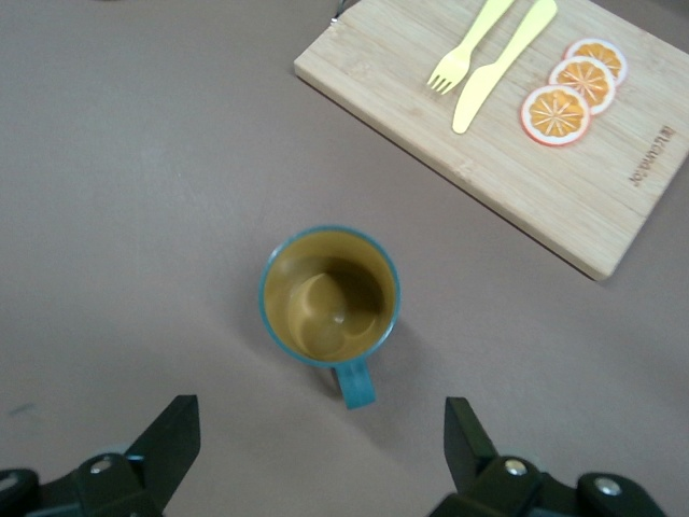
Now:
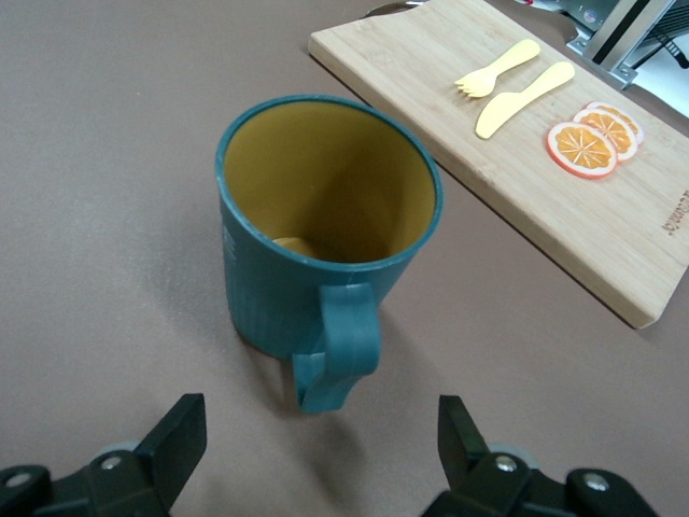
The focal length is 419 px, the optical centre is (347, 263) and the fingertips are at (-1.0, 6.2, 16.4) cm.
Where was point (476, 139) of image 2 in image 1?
[453, 136]
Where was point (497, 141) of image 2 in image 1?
[474, 131]
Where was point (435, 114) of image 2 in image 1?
[414, 119]
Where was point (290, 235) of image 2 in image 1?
[316, 274]
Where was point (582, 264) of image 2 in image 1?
[548, 239]
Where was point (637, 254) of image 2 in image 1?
[600, 217]
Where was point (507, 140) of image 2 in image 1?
[483, 126]
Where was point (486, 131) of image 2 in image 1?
[461, 126]
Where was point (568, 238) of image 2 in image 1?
[536, 218]
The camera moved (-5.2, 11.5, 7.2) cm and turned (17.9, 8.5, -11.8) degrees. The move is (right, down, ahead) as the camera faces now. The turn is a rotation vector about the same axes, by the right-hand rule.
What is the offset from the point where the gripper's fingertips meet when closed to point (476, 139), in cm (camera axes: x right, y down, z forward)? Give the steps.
In image 1: (453, 136)
Lens distortion: small
Corrected for the turn = (453, 136) rotated by (-17.9, -8.5, 11.8) degrees = (395, 288)
Parallax in y = 288 - 139 = 149 px
Pixels from centre = 288 - 263 = 25 px
Depth = (focal length * move down - pixels from centre * move ahead) / parallax = (419 * 11.5 - 25 * 7.2) / 149 = (4818.5 - 180) / 149 = 4638.5 / 149 = 31.1 cm
Right of the camera = (x - centre x) * depth / focal length = (476 - 347) * 31.1 / 419 = 9.6 cm
Down from the camera = (y - centre y) * depth / focal length = (139 - 263) * 31.1 / 419 = -9.2 cm
Offset = (right, down, depth) - fingertips = (9.6, -9.2, 31.1) - (-1.0, 6.2, 16.4) = (10.6, -15.4, 14.7) cm
Would the fingertips close on that exact spot? no
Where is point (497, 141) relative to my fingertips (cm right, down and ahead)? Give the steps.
In image 1: (474, 131)
Lens distortion: small
Corrected for the turn = (474, 131) rotated by (-17.9, -8.5, 11.8) degrees = (415, 288)
Parallax in y = 288 - 141 = 147 px
Pixels from centre = 288 - 263 = 25 px
Depth = (focal length * move down - pixels from centre * move ahead) / parallax = (419 * 11.5 - 25 * 7.2) / 147 = (4818.5 - 180) / 147 = 4638.5 / 147 = 31.6 cm
Right of the camera = (x - centre x) * depth / focal length = (497 - 347) * 31.6 / 419 = 11.3 cm
Down from the camera = (y - centre y) * depth / focal length = (141 - 263) * 31.6 / 419 = -9.2 cm
Offset = (right, down, depth) - fingertips = (11.3, -9.2, 31.6) - (-1.0, 6.2, 16.4) = (12.3, -15.4, 15.2) cm
Would the fingertips close on that exact spot? no
